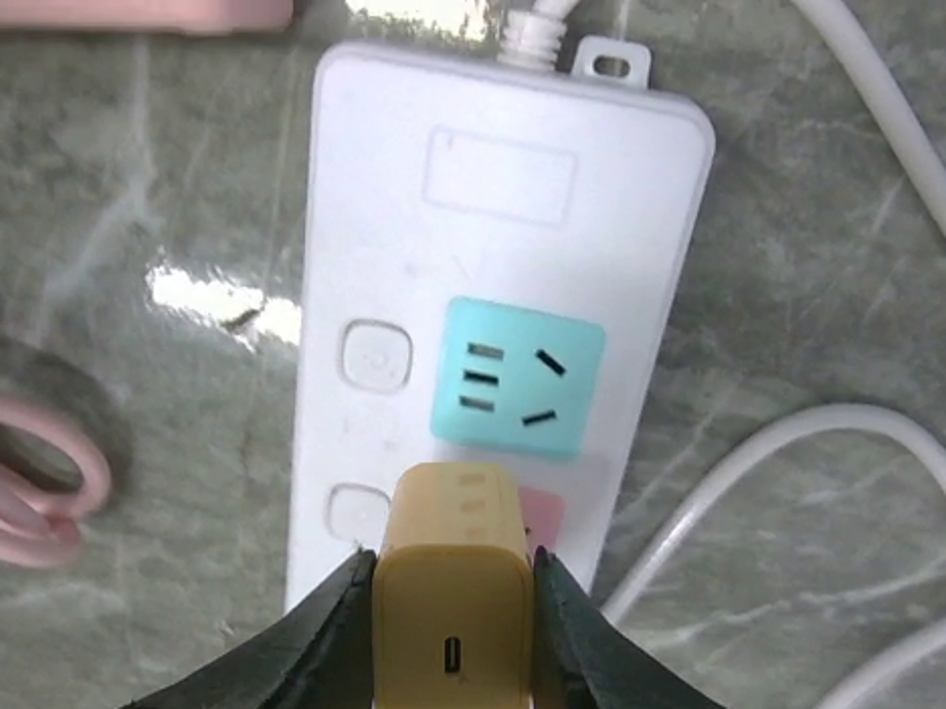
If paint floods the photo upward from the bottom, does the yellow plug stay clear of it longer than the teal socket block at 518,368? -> no
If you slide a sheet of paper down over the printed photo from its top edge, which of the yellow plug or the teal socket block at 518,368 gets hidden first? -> the teal socket block
